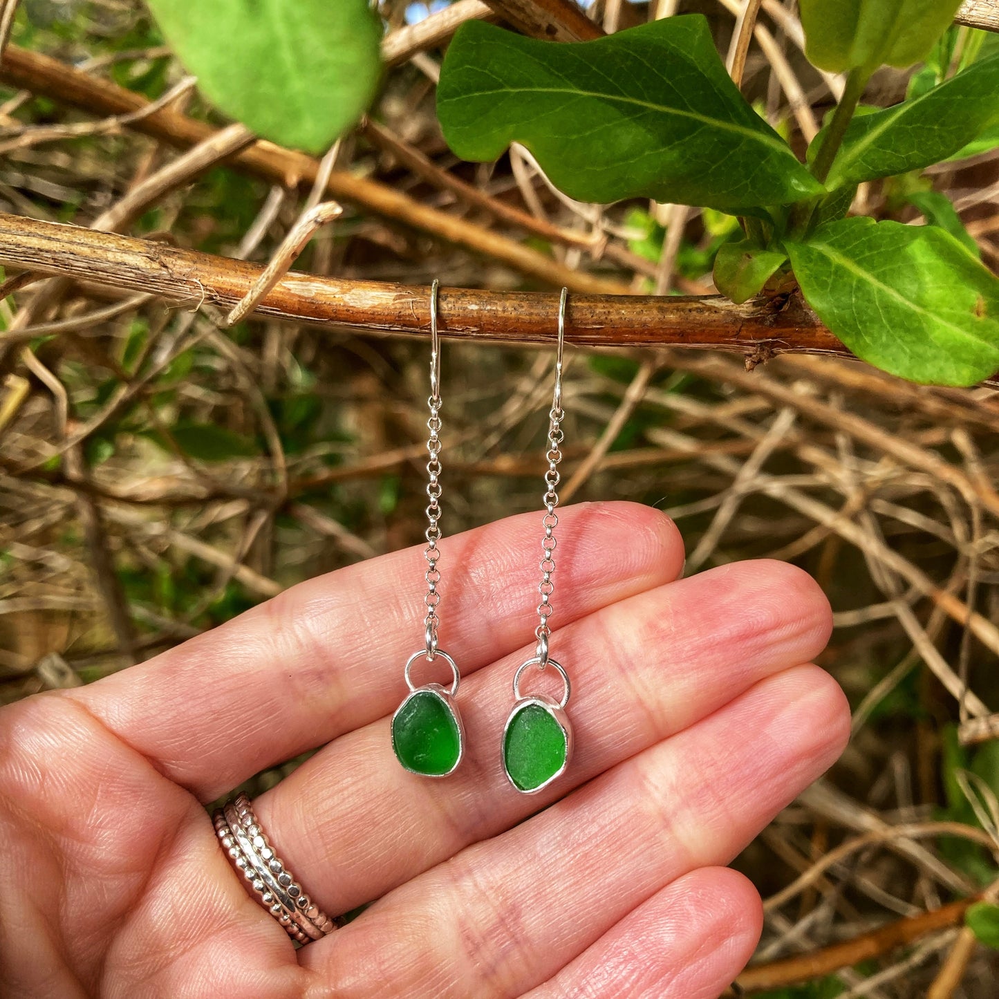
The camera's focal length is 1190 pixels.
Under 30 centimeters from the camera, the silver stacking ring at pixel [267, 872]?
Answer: yes
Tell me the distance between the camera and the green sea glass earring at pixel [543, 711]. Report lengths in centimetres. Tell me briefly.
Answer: Approximately 14.6 centimeters.
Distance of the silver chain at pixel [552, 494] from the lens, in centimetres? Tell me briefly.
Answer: Somewhere near 15.0 centimeters.
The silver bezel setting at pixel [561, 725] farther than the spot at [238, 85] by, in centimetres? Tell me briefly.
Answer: 5.8 centimeters, approximately.
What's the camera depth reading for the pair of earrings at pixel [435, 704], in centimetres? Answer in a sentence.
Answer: I'd estimate 14.8 centimeters.
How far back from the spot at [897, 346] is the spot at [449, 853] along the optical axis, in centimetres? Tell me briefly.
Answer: 4.5 centimeters more distance.
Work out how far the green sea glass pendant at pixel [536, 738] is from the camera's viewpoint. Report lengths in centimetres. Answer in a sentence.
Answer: It's roughly 14.6 centimeters from the lens.
